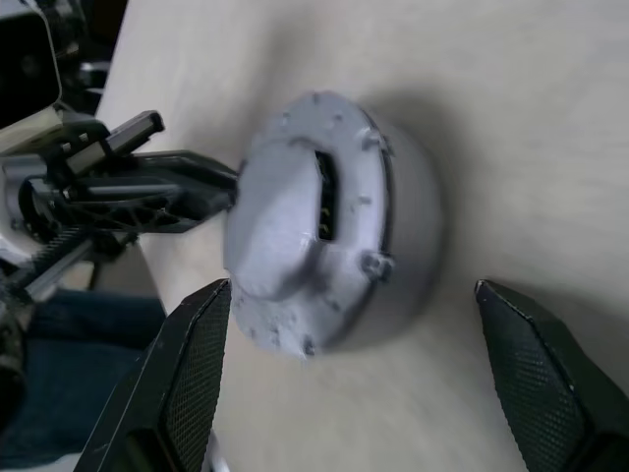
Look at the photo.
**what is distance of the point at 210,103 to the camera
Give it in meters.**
0.276 m.

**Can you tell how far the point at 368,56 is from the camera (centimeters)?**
16.0 cm.

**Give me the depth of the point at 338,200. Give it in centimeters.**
10.5 cm.

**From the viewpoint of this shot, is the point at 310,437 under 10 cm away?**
No.

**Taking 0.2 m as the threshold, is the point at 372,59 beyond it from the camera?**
No.

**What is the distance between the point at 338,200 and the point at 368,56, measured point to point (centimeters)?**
8.6 cm.

